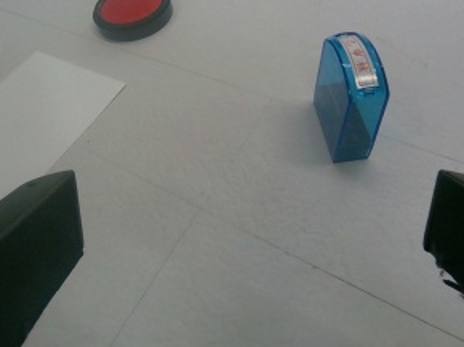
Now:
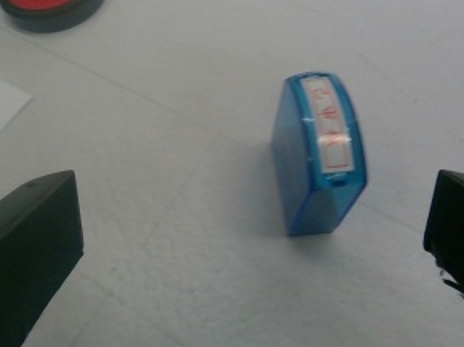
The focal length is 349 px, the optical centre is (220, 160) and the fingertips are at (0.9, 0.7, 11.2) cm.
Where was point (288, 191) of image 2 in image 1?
[330, 128]
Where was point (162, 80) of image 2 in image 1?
[224, 66]
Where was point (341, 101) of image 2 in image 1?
[367, 48]
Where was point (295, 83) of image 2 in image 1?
[332, 40]
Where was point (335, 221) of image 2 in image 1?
[368, 144]
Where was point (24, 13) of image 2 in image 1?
[114, 26]
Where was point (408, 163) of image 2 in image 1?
[424, 108]
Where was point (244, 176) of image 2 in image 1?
[294, 126]
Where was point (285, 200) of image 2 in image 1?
[328, 136]
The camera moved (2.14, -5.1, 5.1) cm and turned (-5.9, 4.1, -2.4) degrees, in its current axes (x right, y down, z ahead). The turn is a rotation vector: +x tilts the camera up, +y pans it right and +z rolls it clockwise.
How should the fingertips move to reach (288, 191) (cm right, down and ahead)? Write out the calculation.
In image 1: (330, 128)
Lens distortion: small
Without the rotation = (330, 128) rotated by (5.9, -4.1, 2.4) degrees = (306, 96)
Parallax in y = 96 - 191 = -95 px
Pixels from centre = 96 - 160 = -64 px
Depth = (focal length * move down - pixels from centre * move ahead) / parallax = (349 * (-5.1) - (-64) * 5.1) / (-95) = (-1779.9 - (-326.4)) / (-95) = -1453.5 / (-95) = 15.3 cm
Right of the camera = (x - centre x) * depth / focal length = (288 - 220) * 15.3 / 349 = 3.0 cm
Down from the camera = (y - centre y) * depth / focal length = (191 - 160) * 15.3 / 349 = 1.4 cm
From the fingertips = (right, down, depth) - fingertips = (3.0, 1.4, 15.3) - (0.9, 0.7, 11.2) = (2.1, 0.7, 4.1) cm
Between the fingers? no
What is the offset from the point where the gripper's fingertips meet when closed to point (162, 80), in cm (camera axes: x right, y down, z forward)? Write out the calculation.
In image 1: (224, 66)
Lens distortion: small
Without the rotation = (224, 66) rotated by (5.9, -4.1, 2.4) degrees = (204, 26)
Parallax in y = 26 - 80 = -54 px
Pixels from centre = 26 - 160 = -134 px
Depth = (focal length * move down - pixels from centre * move ahead) / parallax = (349 * (-5.1) - (-134) * 5.1) / (-54) = (-1779.9 - (-683.4)) / (-54) = -1096.5 / (-54) = 20.3 cm
Right of the camera = (x - centre x) * depth / focal length = (162 - 220) * 20.3 / 349 = -3.4 cm
Down from the camera = (y - centre y) * depth / focal length = (80 - 160) * 20.3 / 349 = -4.7 cm
From the fingertips = (right, down, depth) - fingertips = (-3.4, -4.7, 20.3) - (0.9, 0.7, 11.2) = (-4.3, -5.4, 9.1) cm
Between the fingers? no
